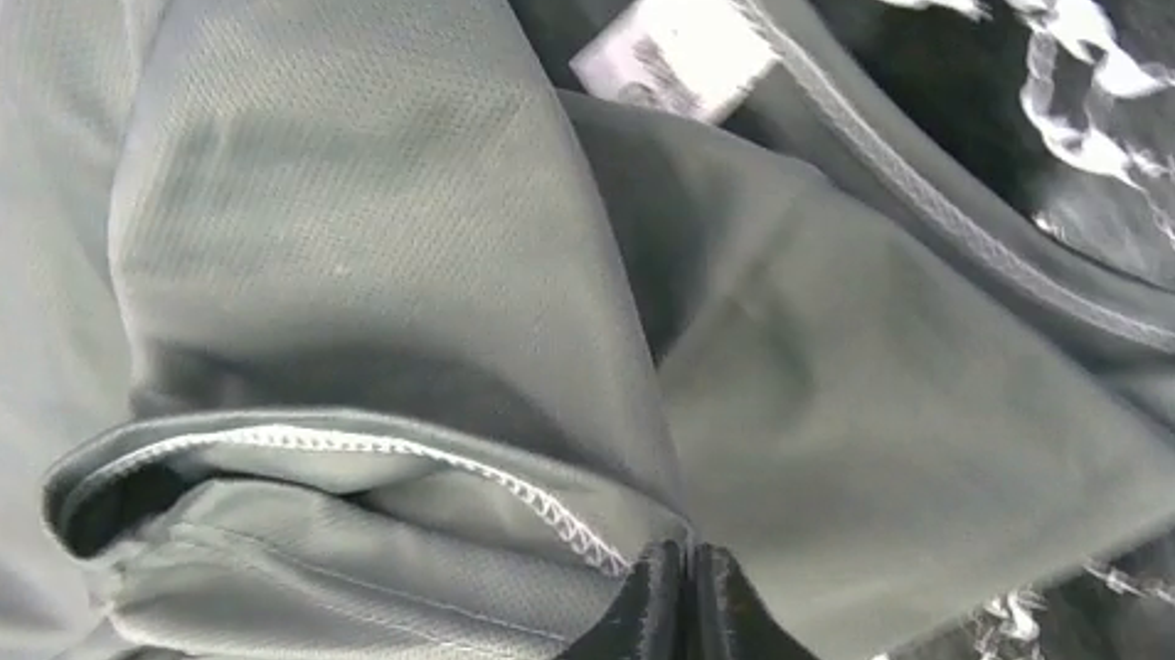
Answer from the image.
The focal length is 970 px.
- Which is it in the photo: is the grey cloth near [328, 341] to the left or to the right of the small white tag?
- left
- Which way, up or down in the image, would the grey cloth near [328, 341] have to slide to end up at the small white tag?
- up
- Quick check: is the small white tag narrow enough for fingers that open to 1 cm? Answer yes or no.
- no
